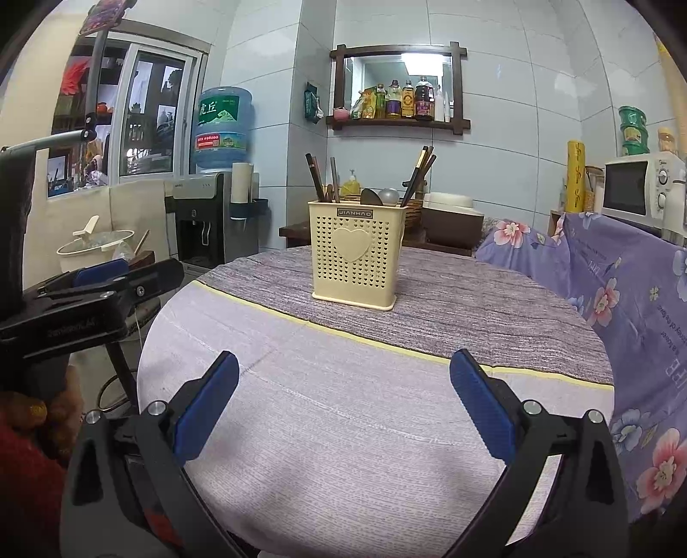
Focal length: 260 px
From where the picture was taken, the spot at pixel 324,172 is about 1.430 m away.
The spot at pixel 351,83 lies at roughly 1.239 m from the camera.
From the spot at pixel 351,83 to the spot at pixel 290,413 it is 1.624 m.
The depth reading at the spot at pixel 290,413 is 0.202 m.
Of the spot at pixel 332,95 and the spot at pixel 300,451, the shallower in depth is the spot at pixel 300,451.
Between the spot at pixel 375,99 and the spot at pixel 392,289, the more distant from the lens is the spot at pixel 375,99.
